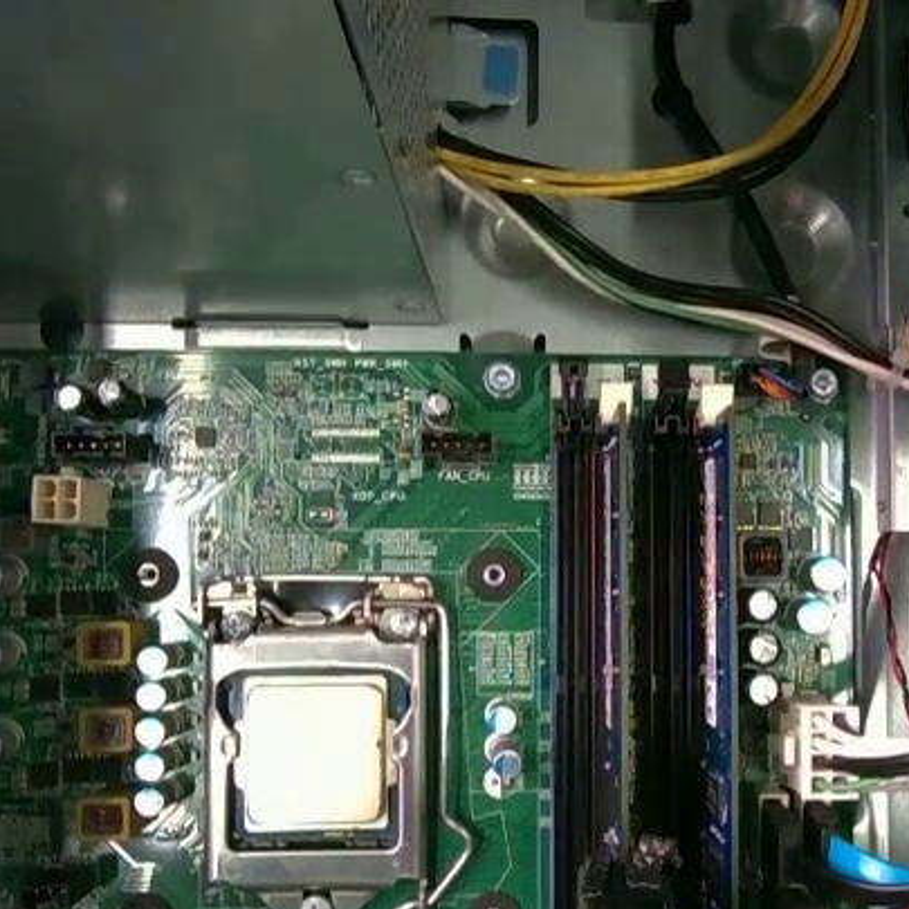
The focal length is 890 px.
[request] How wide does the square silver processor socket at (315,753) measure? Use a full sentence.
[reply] The estimated width of the square silver processor socket at (315,753) is 3.1 cm.
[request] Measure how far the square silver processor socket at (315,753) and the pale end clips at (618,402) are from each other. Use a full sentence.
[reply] The square silver processor socket at (315,753) and the pale end clips at (618,402) sit about 9.7 cm from each other.
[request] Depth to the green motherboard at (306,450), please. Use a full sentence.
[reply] The camera is separated from the green motherboard at (306,450) by 19.7 cm.
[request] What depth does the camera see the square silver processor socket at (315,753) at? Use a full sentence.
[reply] The square silver processor socket at (315,753) appears at a camera distance of 18.8 cm.
